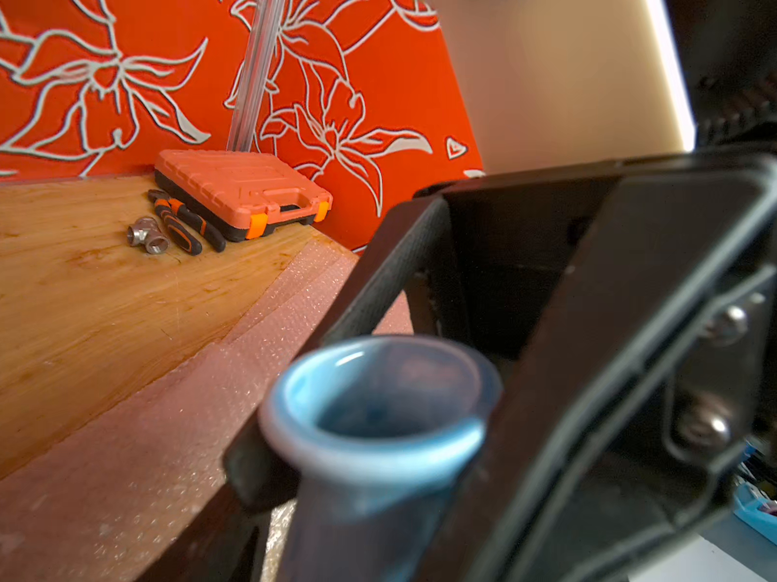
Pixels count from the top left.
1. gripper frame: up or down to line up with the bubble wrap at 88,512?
down
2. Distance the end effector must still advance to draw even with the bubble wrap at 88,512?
6.4 cm
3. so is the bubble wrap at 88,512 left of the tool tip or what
yes
